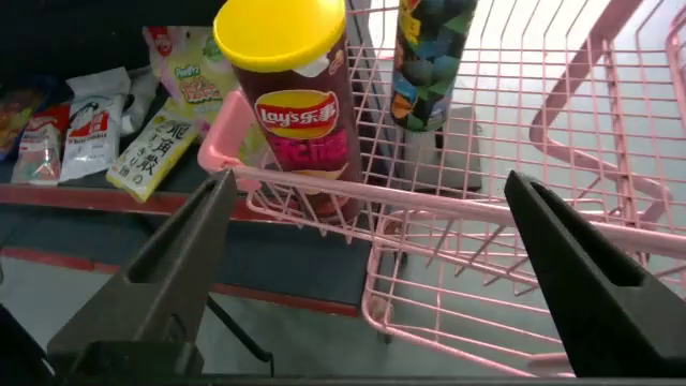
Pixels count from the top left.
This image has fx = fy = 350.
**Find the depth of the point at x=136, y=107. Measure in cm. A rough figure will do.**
69

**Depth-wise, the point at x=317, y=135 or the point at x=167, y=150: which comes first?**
point at x=317, y=135

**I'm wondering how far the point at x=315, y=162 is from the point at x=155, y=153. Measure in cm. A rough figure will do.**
45

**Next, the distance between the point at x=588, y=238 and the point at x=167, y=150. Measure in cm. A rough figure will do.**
62

